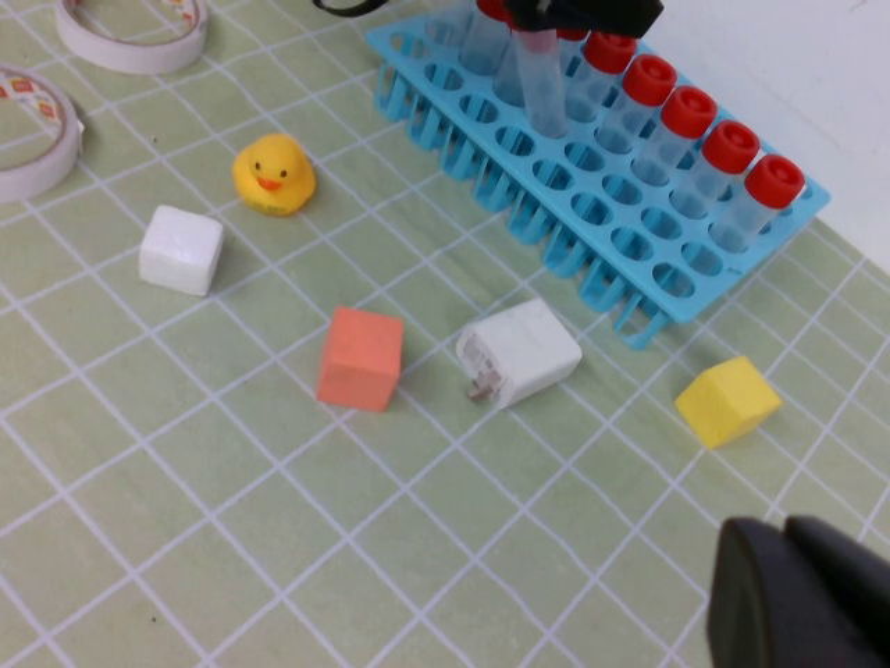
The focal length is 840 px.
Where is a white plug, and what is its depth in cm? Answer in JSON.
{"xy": [522, 352], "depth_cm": 46.9}
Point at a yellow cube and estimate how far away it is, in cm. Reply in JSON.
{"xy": [726, 401], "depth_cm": 49.0}
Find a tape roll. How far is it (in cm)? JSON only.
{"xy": [31, 105], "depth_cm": 50.6}
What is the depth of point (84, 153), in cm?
49.6
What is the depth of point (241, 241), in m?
0.49
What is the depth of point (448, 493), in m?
0.44
